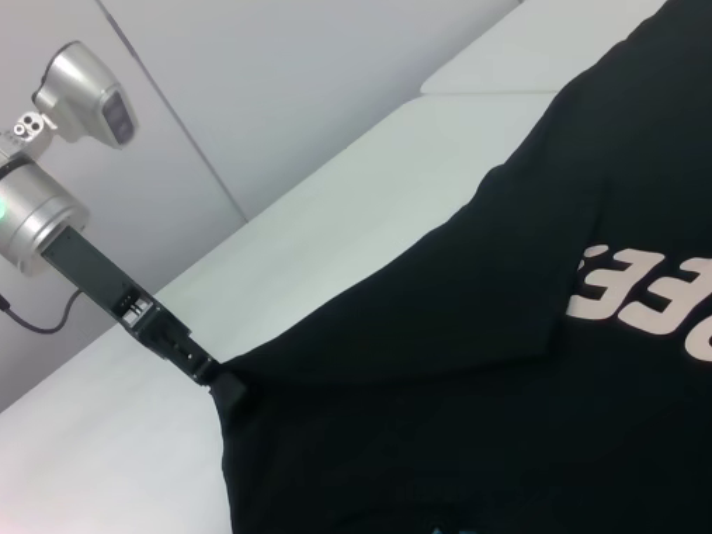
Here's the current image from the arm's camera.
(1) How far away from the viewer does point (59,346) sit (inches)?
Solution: 34.8 in
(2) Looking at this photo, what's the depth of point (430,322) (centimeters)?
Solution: 51.3 cm
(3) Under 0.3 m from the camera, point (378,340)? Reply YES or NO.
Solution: NO
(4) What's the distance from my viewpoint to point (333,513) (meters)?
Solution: 0.420 m
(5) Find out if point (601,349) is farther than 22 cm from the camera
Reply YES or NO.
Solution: YES
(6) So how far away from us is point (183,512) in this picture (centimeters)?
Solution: 49.2 cm
